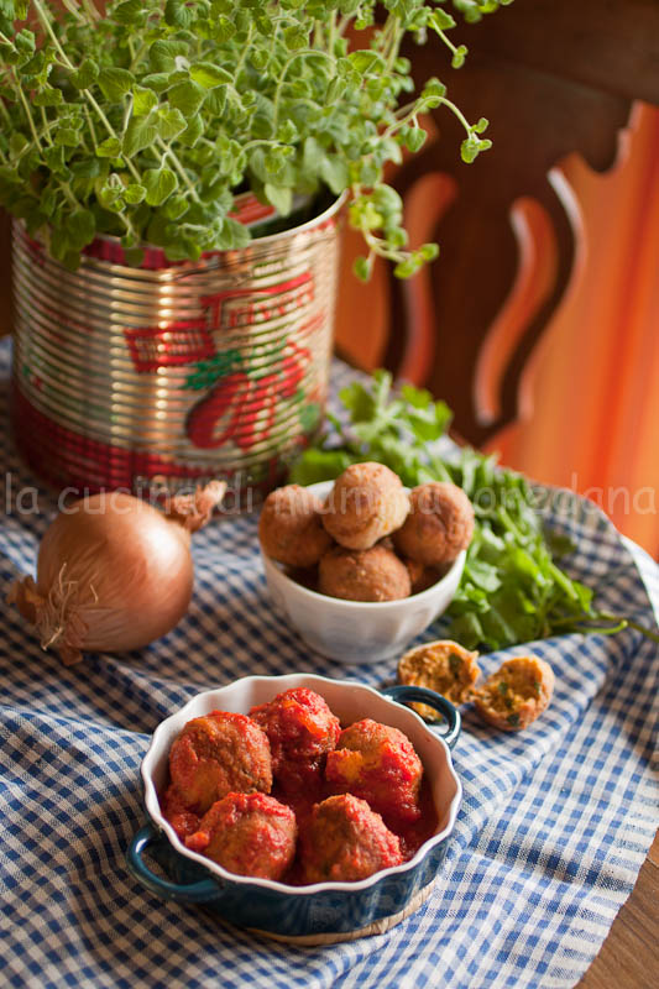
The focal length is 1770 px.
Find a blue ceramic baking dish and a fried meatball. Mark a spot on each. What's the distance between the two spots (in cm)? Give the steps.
Blue ceramic baking dish: at (320, 896), depth ≈ 66.2 cm
Fried meatball: at (247, 835), depth ≈ 66.8 cm
Offset across the image ≈ 3.5 cm
Depth offset = 66.8 − 66.2 = 0.6 cm
Total distance = √(offset across the image² + depth offset²) = √(3.5² + 0.6²) = 3.6 cm
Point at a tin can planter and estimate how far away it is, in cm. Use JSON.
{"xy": [173, 361], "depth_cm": 82.8}
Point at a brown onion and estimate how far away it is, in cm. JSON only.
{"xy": [114, 573], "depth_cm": 78.1}
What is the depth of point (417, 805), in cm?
70.6
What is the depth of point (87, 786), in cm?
73.5
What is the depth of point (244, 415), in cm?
86.3
